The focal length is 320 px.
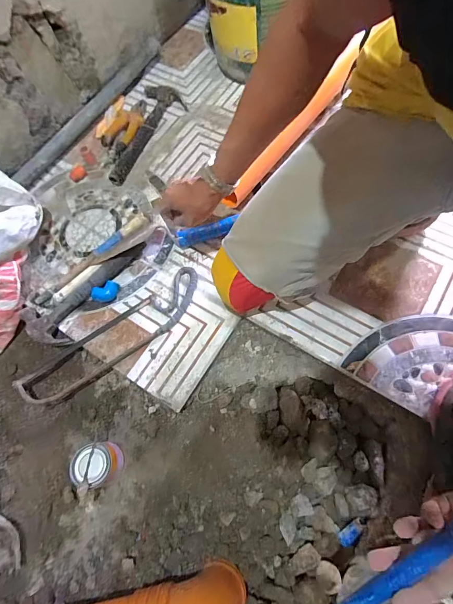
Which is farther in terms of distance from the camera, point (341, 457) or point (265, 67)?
point (341, 457)

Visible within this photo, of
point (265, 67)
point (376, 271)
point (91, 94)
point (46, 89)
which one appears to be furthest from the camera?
point (91, 94)

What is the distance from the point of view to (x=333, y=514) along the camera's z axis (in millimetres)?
513

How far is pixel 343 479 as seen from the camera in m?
0.533

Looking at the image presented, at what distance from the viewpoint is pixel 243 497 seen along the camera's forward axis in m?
0.538

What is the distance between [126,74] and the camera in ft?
2.859

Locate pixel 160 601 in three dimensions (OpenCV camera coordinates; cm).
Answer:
(-9.2, 41.9, 44.6)

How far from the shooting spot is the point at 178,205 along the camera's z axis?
533 mm

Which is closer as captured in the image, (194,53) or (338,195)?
(338,195)

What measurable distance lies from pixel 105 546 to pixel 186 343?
1.166 ft

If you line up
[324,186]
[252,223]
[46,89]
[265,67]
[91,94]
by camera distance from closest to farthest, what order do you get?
[265,67]
[324,186]
[252,223]
[46,89]
[91,94]

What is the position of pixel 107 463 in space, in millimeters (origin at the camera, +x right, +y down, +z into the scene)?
(-197, 268, 536)

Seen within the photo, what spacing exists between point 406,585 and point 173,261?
59.7 centimetres

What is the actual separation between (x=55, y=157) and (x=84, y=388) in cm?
55.9

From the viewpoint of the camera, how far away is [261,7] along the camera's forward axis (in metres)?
0.680

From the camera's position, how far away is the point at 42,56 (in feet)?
2.404

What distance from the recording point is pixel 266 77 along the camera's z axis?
37.8cm

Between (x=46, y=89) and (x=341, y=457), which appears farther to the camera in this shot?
(x=46, y=89)

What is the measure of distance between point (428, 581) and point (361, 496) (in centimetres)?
21.0

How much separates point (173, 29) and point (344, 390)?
41.20 inches

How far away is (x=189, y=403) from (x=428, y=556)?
390 mm

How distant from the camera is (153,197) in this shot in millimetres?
747

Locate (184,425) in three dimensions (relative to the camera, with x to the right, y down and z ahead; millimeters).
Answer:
(-75, 224, 582)
